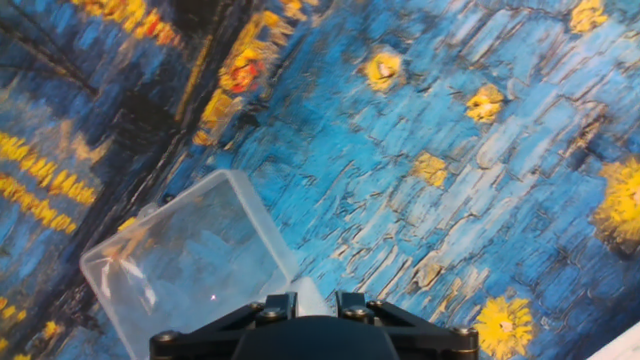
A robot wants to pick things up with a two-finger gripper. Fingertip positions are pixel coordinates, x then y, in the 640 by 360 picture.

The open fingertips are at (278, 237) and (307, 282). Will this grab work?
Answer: No

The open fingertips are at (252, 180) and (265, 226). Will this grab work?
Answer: No

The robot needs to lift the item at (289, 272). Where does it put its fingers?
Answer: [[250, 225], [282, 206]]

